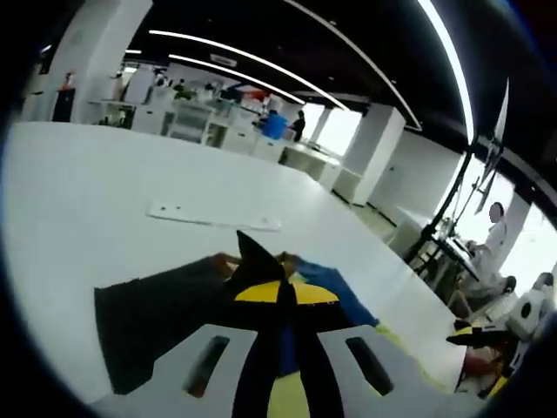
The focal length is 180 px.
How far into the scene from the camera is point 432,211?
3.34 meters

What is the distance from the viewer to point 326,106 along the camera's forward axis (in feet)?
18.06

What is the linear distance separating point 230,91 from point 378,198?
5533 mm

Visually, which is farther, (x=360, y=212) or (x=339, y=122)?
(x=339, y=122)

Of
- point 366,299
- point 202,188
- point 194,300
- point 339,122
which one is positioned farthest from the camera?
point 339,122

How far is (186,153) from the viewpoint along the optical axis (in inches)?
23.86

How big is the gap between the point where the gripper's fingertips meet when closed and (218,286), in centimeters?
14.1

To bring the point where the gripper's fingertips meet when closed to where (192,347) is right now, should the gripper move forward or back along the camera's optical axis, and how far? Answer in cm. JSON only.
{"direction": "back", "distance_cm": 7.7}

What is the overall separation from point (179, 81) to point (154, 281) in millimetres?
6667

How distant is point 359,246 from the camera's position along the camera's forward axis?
50.8 cm

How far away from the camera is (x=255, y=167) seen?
78.0cm

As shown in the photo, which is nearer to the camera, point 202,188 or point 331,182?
point 202,188

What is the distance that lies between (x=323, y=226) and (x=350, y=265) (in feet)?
0.51

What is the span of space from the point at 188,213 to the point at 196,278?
15.4cm

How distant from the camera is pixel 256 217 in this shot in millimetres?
427

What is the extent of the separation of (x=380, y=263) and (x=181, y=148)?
2.670ft

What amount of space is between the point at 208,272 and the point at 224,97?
6249mm

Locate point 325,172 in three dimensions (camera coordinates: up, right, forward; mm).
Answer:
(538, 646, 2944)

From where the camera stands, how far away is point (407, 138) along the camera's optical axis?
3908 millimetres

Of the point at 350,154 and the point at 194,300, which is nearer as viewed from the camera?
the point at 194,300

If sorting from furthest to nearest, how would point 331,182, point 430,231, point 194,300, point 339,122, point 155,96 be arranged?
point 339,122 > point 331,182 > point 155,96 > point 430,231 > point 194,300

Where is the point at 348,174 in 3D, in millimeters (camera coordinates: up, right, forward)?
(687, 1367, 3874)

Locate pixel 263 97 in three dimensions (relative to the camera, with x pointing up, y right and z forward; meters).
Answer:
(3.599, -0.770, 5.407)

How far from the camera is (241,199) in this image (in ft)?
1.55

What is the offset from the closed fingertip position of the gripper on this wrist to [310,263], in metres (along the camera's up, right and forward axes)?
(-0.063, 0.050, 0.227)

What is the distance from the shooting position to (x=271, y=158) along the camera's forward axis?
2.37 metres

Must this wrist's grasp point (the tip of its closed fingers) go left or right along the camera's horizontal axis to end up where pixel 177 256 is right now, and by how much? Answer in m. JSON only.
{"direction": "left", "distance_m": 0.158}
